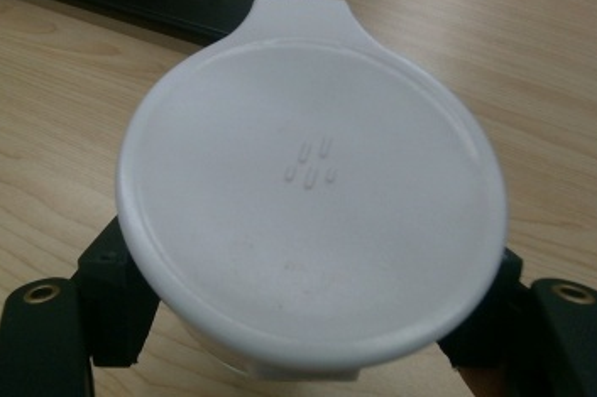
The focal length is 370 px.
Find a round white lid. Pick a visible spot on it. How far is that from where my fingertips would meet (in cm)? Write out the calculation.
Where the fingertips would meet: at (278, 222), depth ~ 11.2 cm
Round white lid: at (313, 208), depth ~ 6.7 cm
Forward = object depth - fingertip depth = 6.7 - 11.2 = -4.5 cm
Right of the fingertips ~ 0.3 cm
Down from the fingertips ~ -0.6 cm
Distance = sqrt(forward**2 + right**2 + down**2) = sqrt((-4.5)**2 + 0.3**2 + (-0.6)**2) = 4.5 cm
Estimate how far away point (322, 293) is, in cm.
6.0
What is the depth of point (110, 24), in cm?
25.5
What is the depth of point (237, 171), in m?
0.069
